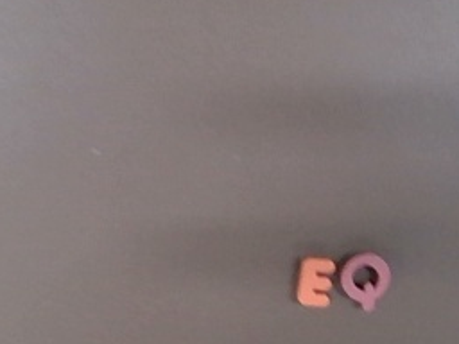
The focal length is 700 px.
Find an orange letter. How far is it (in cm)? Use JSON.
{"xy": [316, 269], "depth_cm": 45.6}
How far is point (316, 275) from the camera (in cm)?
45.7
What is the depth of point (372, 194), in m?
0.458
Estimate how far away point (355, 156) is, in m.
0.454
